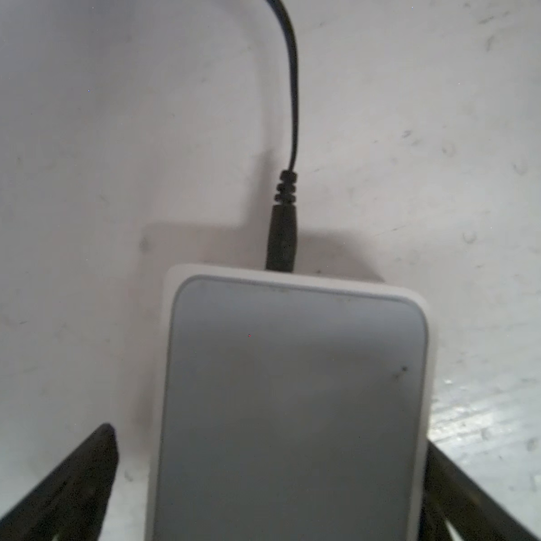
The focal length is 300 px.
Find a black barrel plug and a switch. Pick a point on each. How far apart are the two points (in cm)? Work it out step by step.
Black barrel plug: pixel (282, 235), depth ~ 8.7 cm
Switch: pixel (289, 397), depth ~ 7.7 cm
Difference across the image ~ 3.9 cm
Depth difference = 8.7 - 7.7 = 1.0 cm
Total distance = sqrt(difference across the image**2 + depth difference**2) = sqrt(3.9**2 + 1.0**2) = 4.0 cm
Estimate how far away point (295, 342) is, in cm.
7.6
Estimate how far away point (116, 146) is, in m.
0.102
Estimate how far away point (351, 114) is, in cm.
9.3
